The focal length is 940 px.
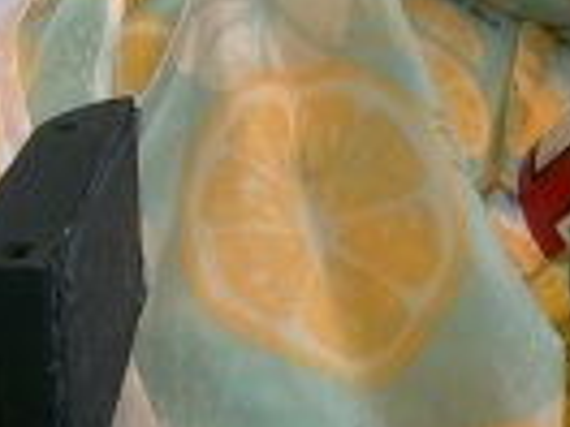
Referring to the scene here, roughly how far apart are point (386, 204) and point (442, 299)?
0.054 feet

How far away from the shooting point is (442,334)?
141 millimetres

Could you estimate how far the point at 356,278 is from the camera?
0.471 feet

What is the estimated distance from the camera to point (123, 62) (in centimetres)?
18.0

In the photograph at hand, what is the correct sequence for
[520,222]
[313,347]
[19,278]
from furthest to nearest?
[520,222]
[313,347]
[19,278]

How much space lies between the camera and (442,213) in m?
0.140

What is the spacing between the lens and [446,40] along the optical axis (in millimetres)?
298

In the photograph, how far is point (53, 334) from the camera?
7.3 cm

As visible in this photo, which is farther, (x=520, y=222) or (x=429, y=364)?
(x=520, y=222)

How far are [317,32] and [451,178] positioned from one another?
0.109 ft

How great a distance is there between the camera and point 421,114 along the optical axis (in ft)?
0.462

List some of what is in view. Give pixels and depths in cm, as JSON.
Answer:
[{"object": "cloth bag", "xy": [326, 204], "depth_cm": 14.7}]

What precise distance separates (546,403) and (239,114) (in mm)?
64

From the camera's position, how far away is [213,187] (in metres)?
0.145

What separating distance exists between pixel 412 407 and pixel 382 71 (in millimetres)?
51

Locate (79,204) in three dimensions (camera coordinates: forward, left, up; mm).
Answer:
(81, 18, 1)

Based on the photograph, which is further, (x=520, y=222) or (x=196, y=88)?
(x=520, y=222)

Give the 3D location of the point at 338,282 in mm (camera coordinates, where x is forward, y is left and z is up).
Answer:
(143, -8, -10)
